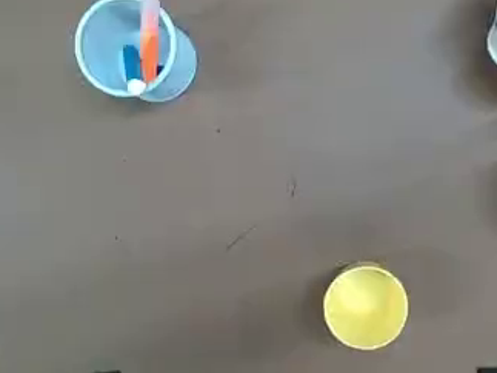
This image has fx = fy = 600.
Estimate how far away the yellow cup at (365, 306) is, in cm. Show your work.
Real size ≈ 8.0 cm
Edge pixels: (322, 306), (408, 306)
Size in the image = 408 − 322 = 86 px
Depth = focal length × real size ÷ size in the image = 600 × 8.0 ÷ 86 = 55.8 cm
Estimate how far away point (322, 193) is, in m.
0.619
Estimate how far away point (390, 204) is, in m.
0.618
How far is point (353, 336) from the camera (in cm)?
55.0
